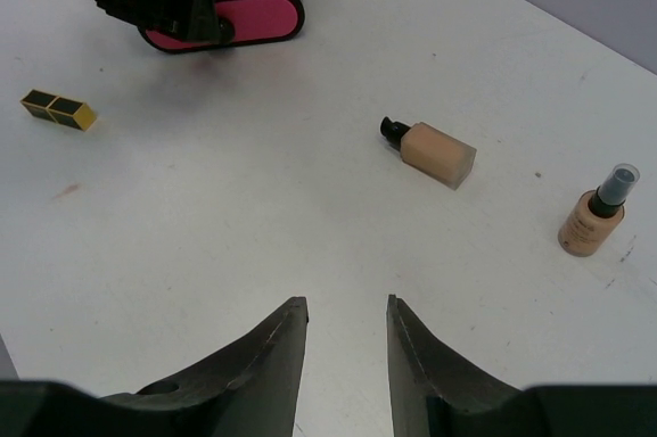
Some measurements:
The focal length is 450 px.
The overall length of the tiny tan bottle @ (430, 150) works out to 10 cm.
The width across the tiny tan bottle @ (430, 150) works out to 4 cm.
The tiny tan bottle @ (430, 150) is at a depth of 43 cm.
